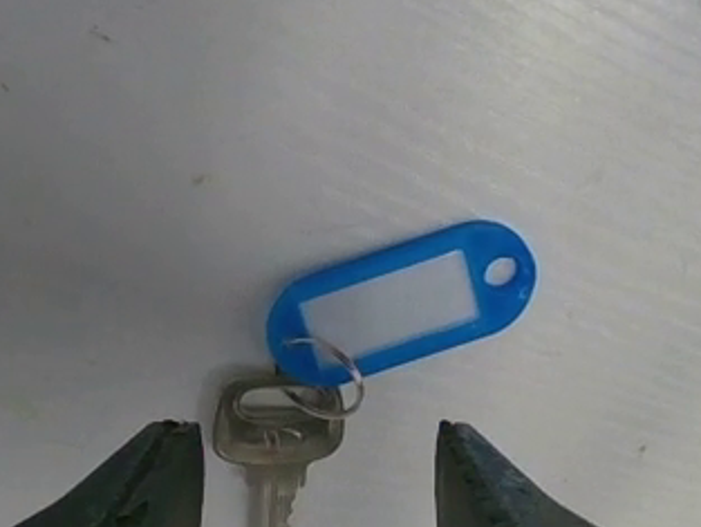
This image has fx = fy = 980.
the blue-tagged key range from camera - 6.8 inches
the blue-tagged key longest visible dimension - 1.9 inches
